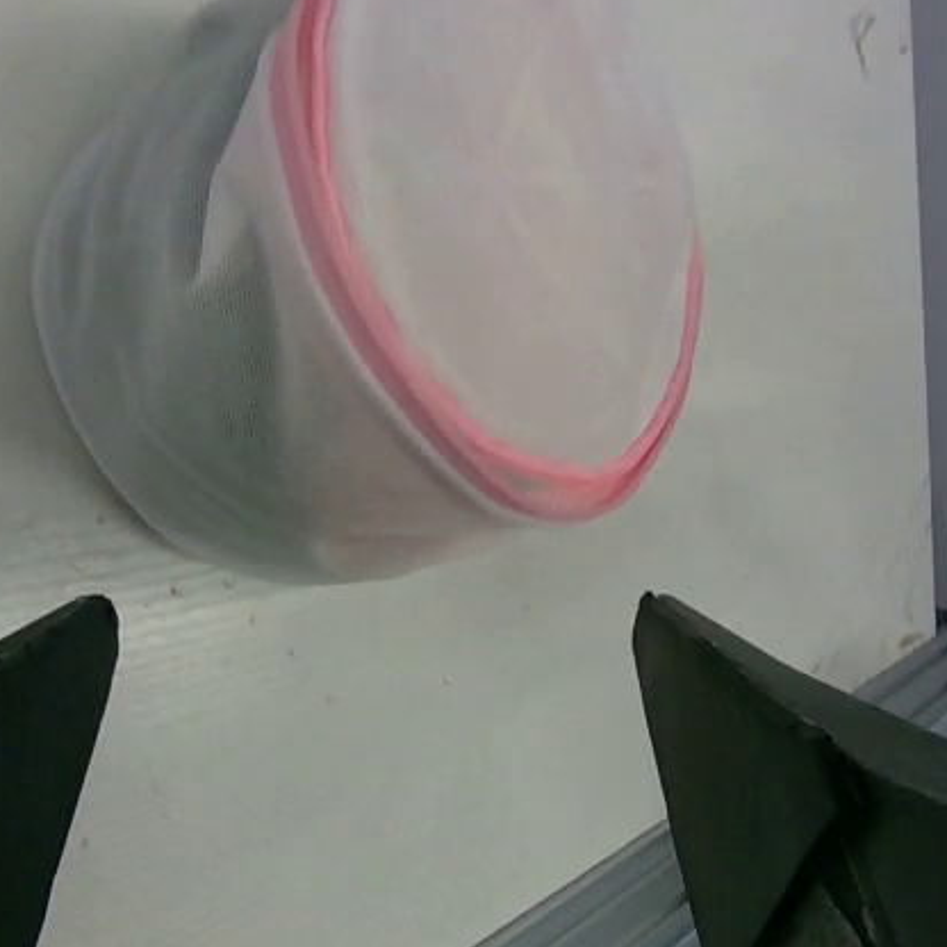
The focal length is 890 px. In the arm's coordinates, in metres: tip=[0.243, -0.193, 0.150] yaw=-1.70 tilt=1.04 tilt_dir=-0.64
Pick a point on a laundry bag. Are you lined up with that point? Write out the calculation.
Laundry bag: at (379, 160)
Spot straight below the gripper: (88, 549)
Error right in the picture ≈ 0.008 m
Error up in the picture ≈ 0.081 m
Picture right, in the arm's axes = (cos(yaw), sin(yaw)) = (cos(-1.70), sin(-1.70)) = (-0.129, -0.992)
Picture up, in the arm's axes = (-sin(yaw), cos(yaw)) = (0.992, -0.129)
Move = error right · picture right + error up · picture up = 0.008 · (-0.129, -0.992) + 0.081 · (0.992, -0.129) = (0.079, -0.018) m
Target = tip + move = (0.243, -0.193) + (0.079, -0.018) = (0.322, -0.211) m
Length of the move = √(0.079² + (-0.018)²) = 0.081 m
Lined up (within 0.02 m)? 0.081 ≥ 0.02, so no
